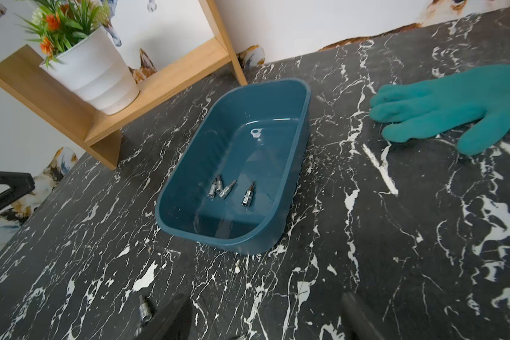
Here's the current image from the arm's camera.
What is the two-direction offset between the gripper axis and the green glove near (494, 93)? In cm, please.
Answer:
Right by 25.5 cm; up by 7.1 cm
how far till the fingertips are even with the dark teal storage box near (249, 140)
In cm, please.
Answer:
29.3 cm
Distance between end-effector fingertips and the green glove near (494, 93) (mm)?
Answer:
326 mm
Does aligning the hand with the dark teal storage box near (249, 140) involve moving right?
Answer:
No
